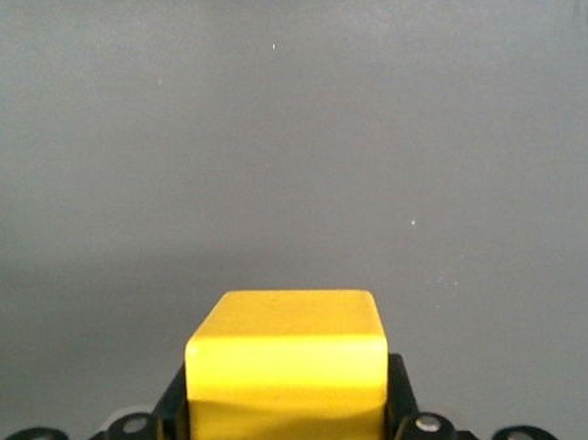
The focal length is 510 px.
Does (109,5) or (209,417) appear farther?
(109,5)

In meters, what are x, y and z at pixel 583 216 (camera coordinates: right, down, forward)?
(0.315, -0.004, 0.534)

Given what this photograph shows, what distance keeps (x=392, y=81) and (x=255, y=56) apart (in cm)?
14.2

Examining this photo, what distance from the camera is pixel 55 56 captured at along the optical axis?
52.1 centimetres

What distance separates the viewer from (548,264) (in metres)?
0.549

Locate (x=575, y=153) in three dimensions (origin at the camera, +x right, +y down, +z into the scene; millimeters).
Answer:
(298, -71, 518)

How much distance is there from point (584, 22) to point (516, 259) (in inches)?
9.99

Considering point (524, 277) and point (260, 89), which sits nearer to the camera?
point (260, 89)

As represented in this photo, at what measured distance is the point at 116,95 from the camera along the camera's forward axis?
1.730ft

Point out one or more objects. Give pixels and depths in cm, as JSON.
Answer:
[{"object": "block", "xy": [285, 394], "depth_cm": 12.2}]

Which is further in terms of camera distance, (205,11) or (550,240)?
(550,240)

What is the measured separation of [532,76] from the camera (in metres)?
0.502

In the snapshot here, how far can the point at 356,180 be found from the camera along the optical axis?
53.6 cm

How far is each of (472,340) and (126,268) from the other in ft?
1.315

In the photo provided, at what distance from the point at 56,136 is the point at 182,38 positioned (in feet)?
0.557

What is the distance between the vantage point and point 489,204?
0.536 meters

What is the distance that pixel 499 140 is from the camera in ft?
1.703

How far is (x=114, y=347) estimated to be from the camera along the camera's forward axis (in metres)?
0.597
